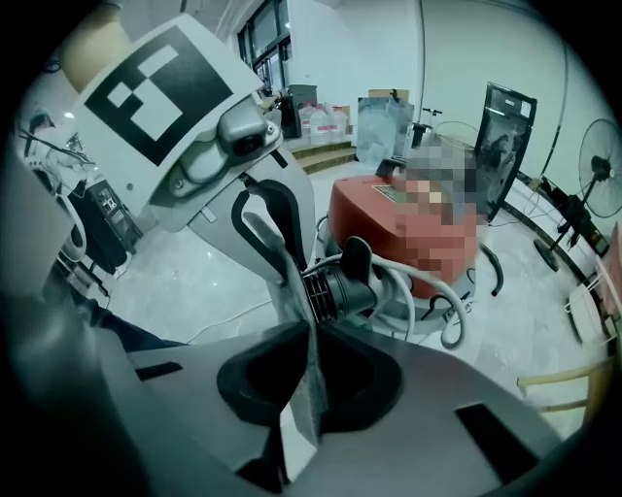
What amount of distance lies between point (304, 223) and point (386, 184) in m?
0.149

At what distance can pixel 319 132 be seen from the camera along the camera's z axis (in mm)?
1686

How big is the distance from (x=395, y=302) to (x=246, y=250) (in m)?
0.159

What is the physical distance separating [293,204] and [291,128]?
273.5cm

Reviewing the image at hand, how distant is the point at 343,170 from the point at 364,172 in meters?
0.241

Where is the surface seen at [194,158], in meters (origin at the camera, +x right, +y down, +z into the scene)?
(-0.075, -0.058, 0.068)

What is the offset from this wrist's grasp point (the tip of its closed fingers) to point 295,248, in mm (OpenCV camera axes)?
(-10, -55, 29)

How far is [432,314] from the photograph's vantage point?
0.148 meters

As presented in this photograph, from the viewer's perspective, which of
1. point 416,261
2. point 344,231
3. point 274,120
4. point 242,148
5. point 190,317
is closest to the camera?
point 242,148

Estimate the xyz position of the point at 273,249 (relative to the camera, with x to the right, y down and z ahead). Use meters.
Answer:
(-0.040, 0.000, 0.141)

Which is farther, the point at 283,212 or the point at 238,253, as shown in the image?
the point at 283,212

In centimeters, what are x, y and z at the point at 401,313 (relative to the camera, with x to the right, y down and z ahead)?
(10.5, 7.6, 15.3)

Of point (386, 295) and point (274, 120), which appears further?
point (274, 120)

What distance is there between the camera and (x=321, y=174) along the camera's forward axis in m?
1.469

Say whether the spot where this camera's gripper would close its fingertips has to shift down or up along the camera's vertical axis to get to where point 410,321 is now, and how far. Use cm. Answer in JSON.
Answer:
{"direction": "down", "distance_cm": 2.6}

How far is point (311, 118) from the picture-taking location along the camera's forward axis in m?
1.636

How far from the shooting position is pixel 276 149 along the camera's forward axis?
0.311 feet

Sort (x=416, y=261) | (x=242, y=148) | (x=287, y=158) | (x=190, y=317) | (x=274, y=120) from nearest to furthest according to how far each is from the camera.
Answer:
(x=242, y=148)
(x=287, y=158)
(x=416, y=261)
(x=190, y=317)
(x=274, y=120)

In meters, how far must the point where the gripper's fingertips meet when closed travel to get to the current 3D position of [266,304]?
0.500

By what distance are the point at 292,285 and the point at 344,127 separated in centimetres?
263.1

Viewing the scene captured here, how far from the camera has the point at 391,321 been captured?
163 mm

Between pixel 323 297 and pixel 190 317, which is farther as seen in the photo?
pixel 190 317

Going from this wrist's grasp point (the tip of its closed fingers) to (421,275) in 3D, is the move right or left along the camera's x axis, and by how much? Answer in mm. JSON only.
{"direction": "right", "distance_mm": 98}

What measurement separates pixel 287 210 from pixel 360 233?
0.079 metres

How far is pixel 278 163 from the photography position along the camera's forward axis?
10.0 centimetres

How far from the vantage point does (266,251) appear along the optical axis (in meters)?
0.122

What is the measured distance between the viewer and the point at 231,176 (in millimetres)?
86
